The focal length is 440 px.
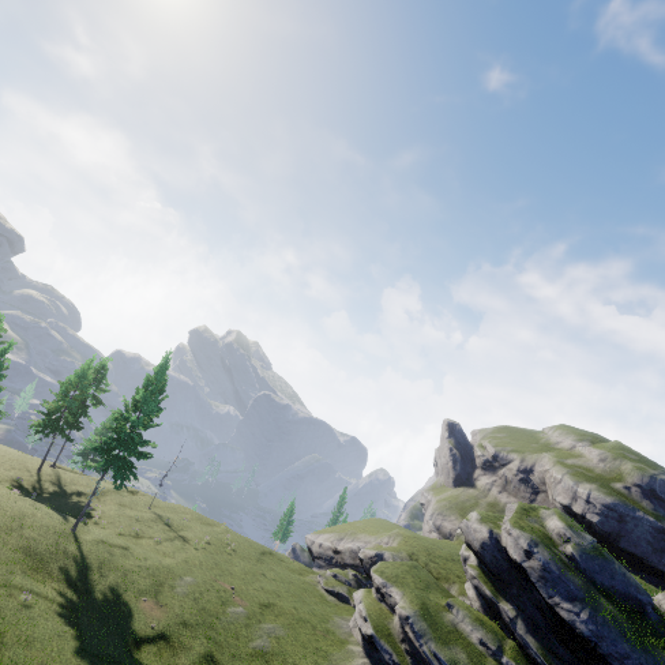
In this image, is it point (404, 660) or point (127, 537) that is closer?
point (404, 660)

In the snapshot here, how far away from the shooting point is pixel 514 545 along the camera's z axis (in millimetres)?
33600

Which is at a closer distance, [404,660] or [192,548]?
[404,660]

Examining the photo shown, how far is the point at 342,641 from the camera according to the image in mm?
33796

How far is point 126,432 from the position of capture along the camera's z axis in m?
32.4

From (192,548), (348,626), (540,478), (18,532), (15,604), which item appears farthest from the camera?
(540,478)

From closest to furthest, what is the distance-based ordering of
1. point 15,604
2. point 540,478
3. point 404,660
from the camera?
point 15,604, point 404,660, point 540,478

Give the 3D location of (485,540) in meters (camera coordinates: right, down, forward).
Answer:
(12.98, 17.77, 36.56)

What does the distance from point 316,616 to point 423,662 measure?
32.1 ft

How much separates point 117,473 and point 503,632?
104 ft

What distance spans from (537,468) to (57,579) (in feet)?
193

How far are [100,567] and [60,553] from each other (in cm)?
283

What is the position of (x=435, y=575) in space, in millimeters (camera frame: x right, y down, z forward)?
(10053, 23971, 42058)

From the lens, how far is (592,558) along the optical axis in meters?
32.1

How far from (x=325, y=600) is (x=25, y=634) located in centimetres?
2707

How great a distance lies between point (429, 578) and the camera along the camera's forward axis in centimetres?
3884

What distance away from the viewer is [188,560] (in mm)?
37940

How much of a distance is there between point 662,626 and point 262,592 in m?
29.8

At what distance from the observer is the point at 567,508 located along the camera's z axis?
5382 cm

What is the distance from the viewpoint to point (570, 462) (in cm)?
6012

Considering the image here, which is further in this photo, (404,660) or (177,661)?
(404,660)

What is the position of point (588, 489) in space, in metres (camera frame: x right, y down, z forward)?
(30.97, 19.34, 52.63)

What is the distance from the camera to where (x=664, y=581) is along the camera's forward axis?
4867cm
